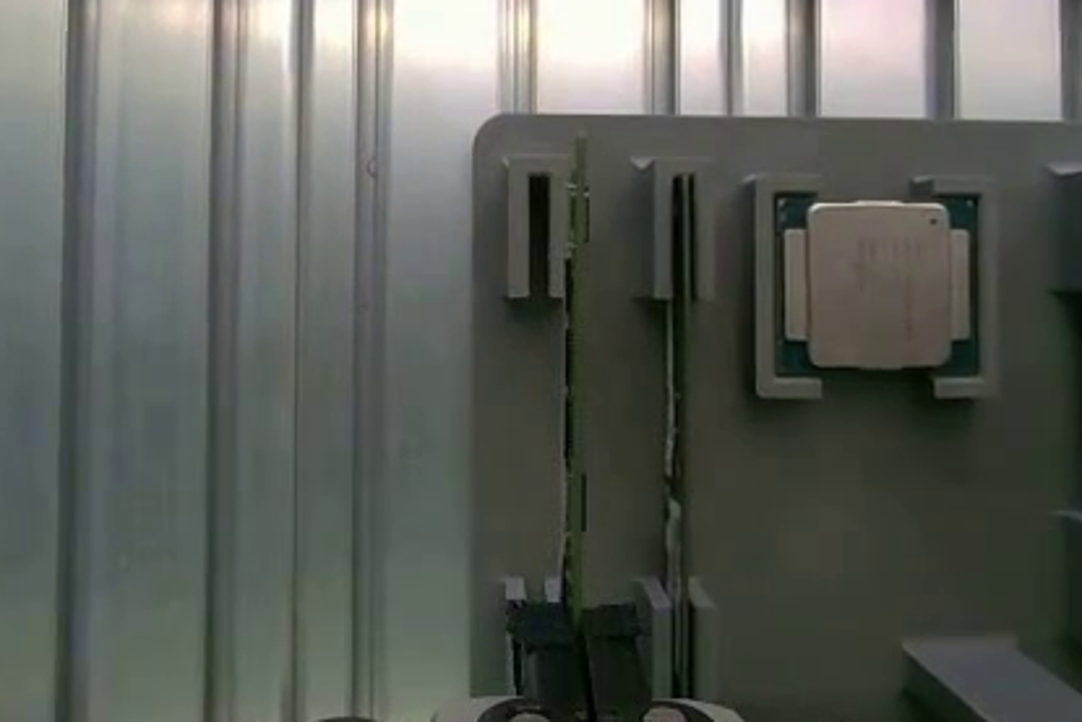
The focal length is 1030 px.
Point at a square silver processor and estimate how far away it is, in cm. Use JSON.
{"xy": [882, 264], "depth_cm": 26.5}
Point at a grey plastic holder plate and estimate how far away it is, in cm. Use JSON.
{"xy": [872, 514], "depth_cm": 27.5}
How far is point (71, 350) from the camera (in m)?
0.280
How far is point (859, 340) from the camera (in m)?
0.264
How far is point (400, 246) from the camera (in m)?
0.279
